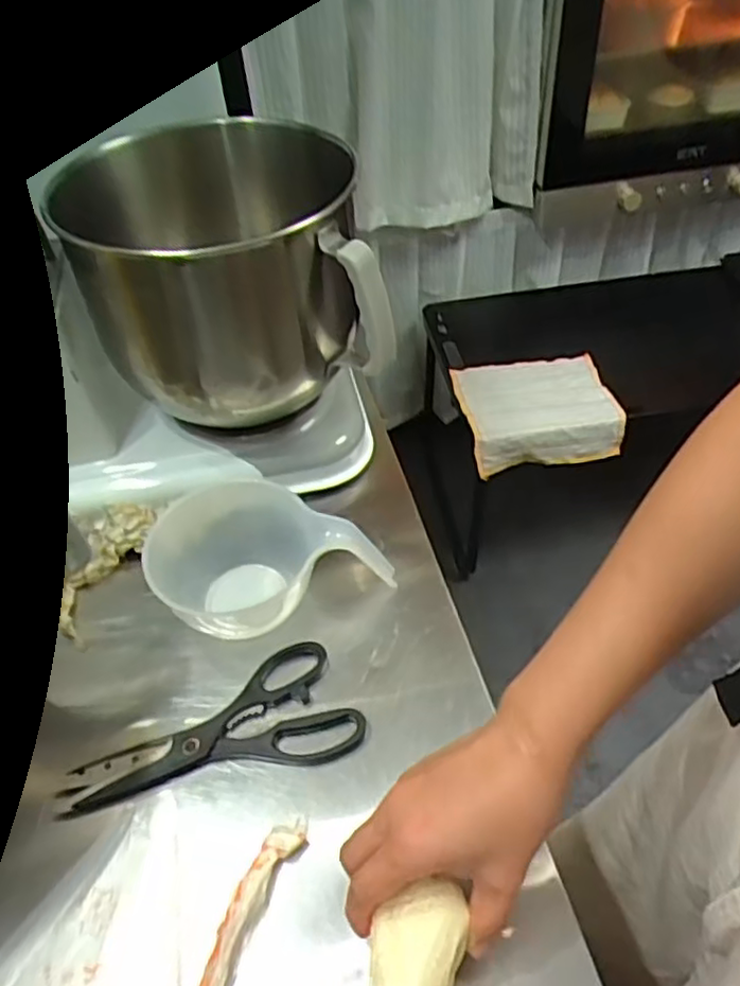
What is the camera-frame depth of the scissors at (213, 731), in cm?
48.2
